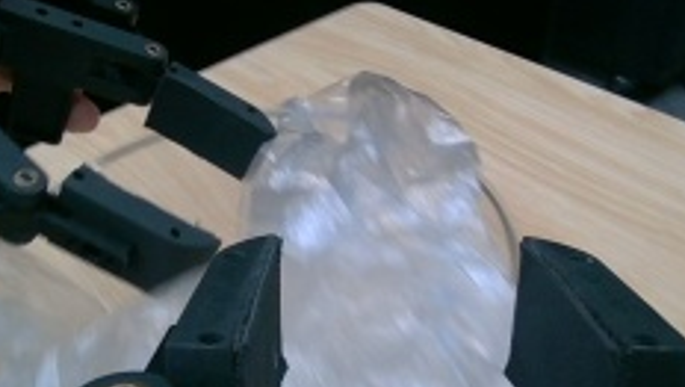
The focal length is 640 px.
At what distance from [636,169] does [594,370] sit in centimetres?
41.2

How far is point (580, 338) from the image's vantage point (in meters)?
0.08

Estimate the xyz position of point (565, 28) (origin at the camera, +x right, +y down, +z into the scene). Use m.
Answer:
(0.533, -0.393, 1.563)

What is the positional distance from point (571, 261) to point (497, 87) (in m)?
0.48

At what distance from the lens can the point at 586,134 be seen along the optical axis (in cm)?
48.5

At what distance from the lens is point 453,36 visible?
630 mm

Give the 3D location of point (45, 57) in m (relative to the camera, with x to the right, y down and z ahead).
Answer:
(-0.090, -0.041, 0.198)

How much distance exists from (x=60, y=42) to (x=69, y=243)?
6.9cm

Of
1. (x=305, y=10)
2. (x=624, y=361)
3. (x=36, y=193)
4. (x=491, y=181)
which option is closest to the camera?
(x=624, y=361)

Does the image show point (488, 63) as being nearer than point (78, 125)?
No

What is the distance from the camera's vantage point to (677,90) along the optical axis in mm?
1675

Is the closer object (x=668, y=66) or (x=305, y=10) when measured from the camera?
(x=305, y=10)

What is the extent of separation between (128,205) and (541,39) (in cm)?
158.6

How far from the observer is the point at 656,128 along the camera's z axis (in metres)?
0.48

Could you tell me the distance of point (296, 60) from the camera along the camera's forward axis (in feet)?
2.05

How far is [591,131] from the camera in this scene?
0.49 metres

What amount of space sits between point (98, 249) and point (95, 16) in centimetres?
8.8

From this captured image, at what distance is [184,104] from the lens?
0.21 m

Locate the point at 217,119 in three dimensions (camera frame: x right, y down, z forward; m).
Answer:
(-0.040, -0.023, 0.208)

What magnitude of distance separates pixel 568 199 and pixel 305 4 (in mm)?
1055

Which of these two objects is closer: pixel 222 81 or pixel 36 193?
pixel 36 193

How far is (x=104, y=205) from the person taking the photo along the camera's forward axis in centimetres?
15.5

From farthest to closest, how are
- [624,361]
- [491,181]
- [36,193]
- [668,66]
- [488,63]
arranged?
[668,66], [488,63], [491,181], [36,193], [624,361]
